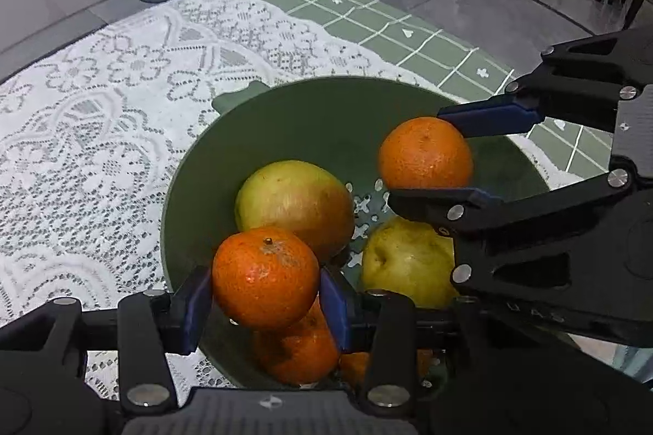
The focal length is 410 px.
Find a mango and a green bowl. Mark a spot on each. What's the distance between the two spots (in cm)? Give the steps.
Mango: at (296, 205), depth ≈ 20.4 cm
Green bowl: at (312, 119), depth ≈ 24.0 cm
Offset across the image ≈ 5.0 cm
Depth offset = 24.0 - 20.4 = 3.6 cm
Distance = √(offset across the image² + depth offset²) = √(5.0² + 3.6²) = 6.2 cm
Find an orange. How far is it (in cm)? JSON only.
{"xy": [264, 279], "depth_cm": 13.7}
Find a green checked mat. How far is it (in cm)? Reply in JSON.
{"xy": [377, 21], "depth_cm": 43.9}
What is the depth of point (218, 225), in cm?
21.0
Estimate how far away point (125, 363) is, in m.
0.070
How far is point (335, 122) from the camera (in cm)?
24.5
